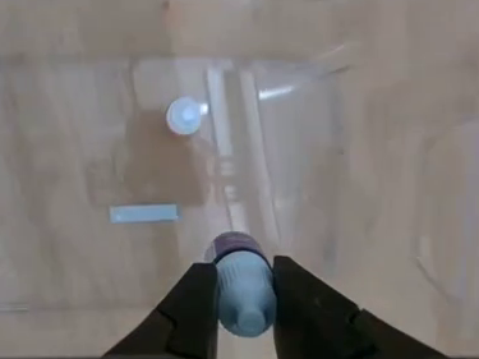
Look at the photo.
* **width across the white cap seen at (184, 111):** 1.9 centimetres
* **the white cap seen at (184, 111) camera depth:** 22.9 centimetres
